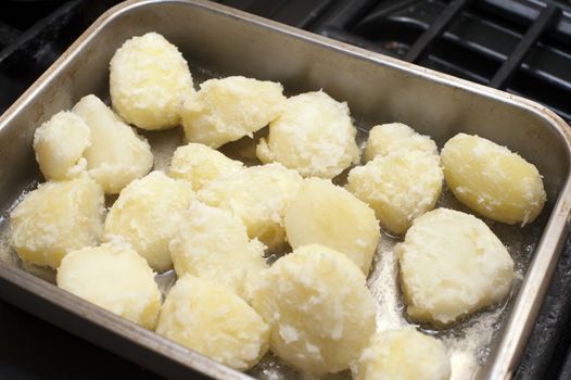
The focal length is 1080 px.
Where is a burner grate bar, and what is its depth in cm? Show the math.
Location: (524, 47)
Edge pixels: (494, 87), (555, 7)
Size in pixels = √((555 - 494)² + (87 - 7)²) = 101 px
Physical size ≈ 6.3 cm
Distance from the camera = focal length × physical size / size in pixels = 1080 × 6.3 / 101 = 67.4 cm
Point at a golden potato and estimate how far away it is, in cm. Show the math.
Location: (493, 179)
Edge pixels: (444, 147), (541, 211)
Size in pixels = √((541 - 444)² + (211 - 147)²) = 116 px
Physical size ≈ 6.4 cm
Distance from the camera = focal length × physical size / size in pixels = 1080 × 6.4 / 116 = 59.6 cm
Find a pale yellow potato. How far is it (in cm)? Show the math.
Location: (316, 309)
Edge pixels: (293, 251), (340, 370)
Size in pixels = √((340 - 293)² + (370 - 251)²) = 128 px
Physical size ≈ 6.2 cm
Distance from the camera = focal length × physical size / size in pixels = 1080 × 6.2 / 128 = 52.3 cm
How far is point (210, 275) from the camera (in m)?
0.552
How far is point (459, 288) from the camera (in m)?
0.550
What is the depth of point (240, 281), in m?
0.553
